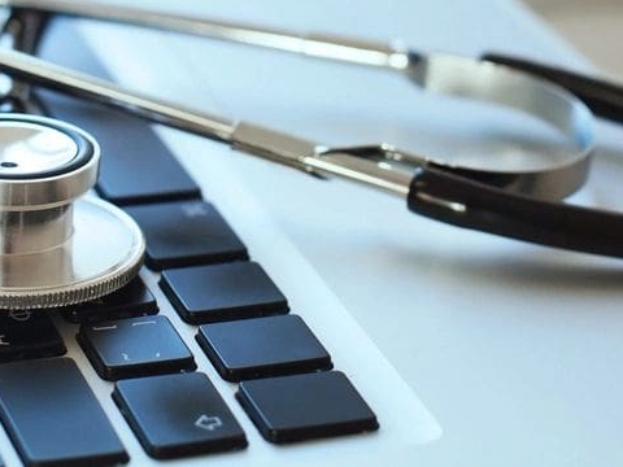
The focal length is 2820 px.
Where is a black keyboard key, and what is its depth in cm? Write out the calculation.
Location: (179, 415)
Opposite edges: (113, 395), (245, 439)
Span in the image = √((245 - 113)² + (439 - 395)²) = 139 px
Physical span ≈ 2.0 cm
Depth = focal length × physical span / span in the image = 2820 × 2.0 / 139 = 40.6 cm
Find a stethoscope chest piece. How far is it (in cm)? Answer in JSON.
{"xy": [7, 218], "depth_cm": 42.3}
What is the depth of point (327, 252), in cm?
44.9
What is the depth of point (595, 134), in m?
0.483
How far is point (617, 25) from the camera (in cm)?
62.2
